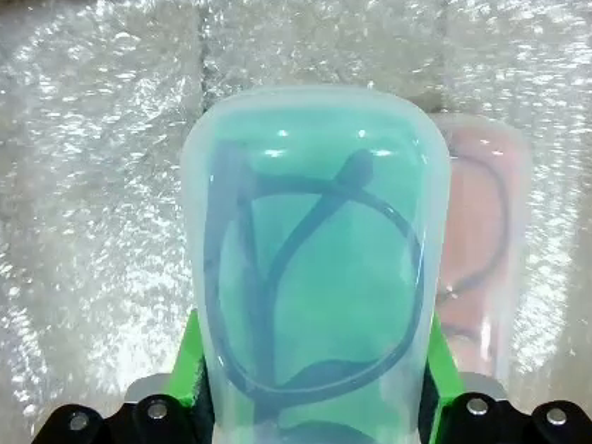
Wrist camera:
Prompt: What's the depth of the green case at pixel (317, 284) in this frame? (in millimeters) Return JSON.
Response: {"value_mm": 112}

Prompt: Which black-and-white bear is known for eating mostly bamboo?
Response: The giant panda is known for eating mostly bamboo.

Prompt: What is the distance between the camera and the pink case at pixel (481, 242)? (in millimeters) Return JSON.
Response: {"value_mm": 194}

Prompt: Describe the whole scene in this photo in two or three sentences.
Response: A gripper with black and bright green fingers holds a translucent case that looks green, with a dark looped cable or tube showing through it. Behind it on the right is a similar pinkish case. Both are seen against shiny, crinkled clear plastic that looks like bubble wrap.

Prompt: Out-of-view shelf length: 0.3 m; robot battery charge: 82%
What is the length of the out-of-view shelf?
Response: 0.3 m

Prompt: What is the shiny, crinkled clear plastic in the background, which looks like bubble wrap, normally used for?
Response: It is normally used to cushion and protect items during packing or shipping.

